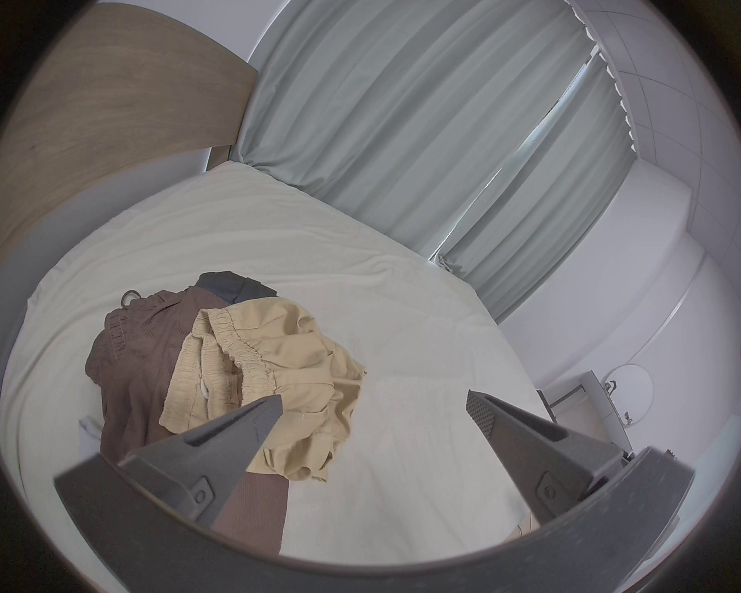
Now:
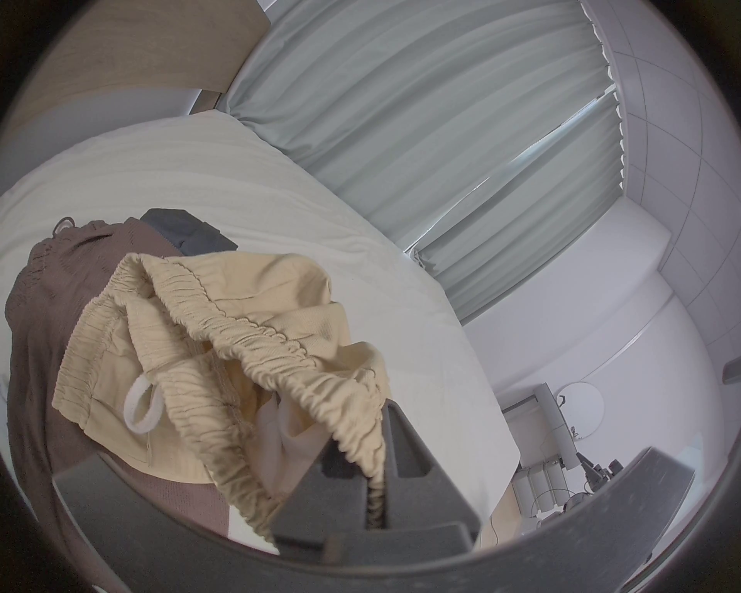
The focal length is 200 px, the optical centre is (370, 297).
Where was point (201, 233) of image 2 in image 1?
[247, 288]
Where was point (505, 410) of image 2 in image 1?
[553, 404]
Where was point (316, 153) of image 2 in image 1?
[329, 183]
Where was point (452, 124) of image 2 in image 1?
[450, 128]
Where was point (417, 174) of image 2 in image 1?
[427, 183]
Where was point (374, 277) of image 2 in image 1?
[399, 293]
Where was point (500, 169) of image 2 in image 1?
[508, 160]
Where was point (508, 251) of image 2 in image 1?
[533, 240]
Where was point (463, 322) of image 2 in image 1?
[498, 320]
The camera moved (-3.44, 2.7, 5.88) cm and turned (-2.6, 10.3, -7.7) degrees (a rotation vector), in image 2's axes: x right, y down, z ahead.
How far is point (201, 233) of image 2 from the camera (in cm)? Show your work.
In image 1: (247, 288)
Lens distortion: too large to triangulate
Estimated depth ≈ 21.5 cm
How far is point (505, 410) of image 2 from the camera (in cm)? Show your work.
In image 1: (553, 404)
Lens distortion: too large to triangulate
Estimated depth ≈ 190.3 cm
